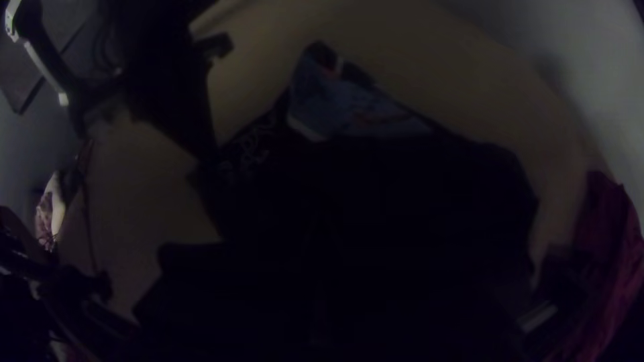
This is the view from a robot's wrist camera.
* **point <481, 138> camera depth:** 0.21 m.
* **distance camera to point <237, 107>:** 0.28 m.
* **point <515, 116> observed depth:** 0.21 m.
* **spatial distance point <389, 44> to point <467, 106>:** 0.14 m.
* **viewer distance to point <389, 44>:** 0.28 m.
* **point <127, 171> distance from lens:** 0.27 m.
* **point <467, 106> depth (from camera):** 0.23 m.
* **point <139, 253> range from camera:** 0.21 m.
